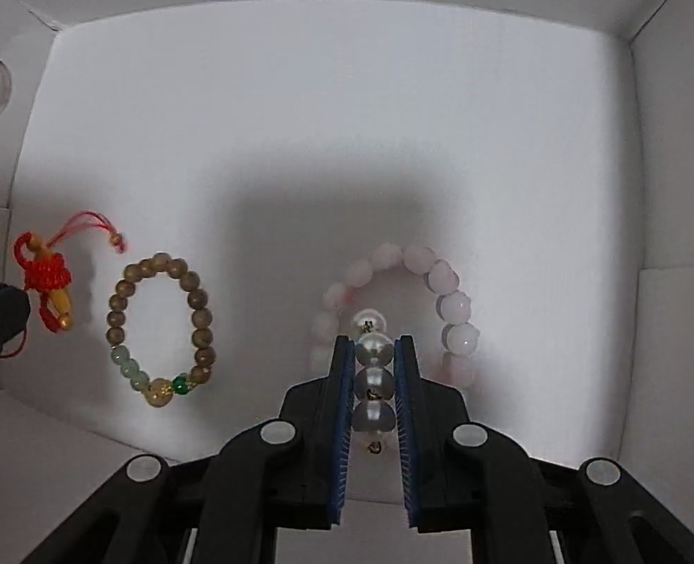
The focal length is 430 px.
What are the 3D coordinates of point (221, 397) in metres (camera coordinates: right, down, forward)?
(-0.053, 0.049, 0.173)

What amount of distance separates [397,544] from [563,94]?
211 millimetres

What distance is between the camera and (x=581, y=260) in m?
0.16

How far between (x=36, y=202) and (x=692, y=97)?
0.31 metres

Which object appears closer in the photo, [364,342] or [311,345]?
[364,342]

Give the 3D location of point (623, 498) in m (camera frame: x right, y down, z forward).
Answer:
(0.043, 0.036, 0.053)

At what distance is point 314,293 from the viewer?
0.553ft

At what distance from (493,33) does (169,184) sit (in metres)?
0.16

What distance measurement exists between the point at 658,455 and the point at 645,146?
0.13m

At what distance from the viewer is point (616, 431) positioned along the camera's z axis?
6.06 inches

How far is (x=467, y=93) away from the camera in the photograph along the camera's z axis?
16.3cm

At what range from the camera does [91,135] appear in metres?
0.18

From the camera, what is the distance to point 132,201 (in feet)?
0.59

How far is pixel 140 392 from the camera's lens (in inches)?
7.02

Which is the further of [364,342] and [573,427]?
[573,427]

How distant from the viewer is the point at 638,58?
0.15 meters

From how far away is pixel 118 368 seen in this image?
0.590 ft

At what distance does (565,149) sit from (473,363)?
0.10m

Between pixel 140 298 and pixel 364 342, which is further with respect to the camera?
pixel 140 298

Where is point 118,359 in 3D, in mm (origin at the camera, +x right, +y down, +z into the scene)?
(-105, 37, 177)

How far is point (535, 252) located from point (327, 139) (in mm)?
95
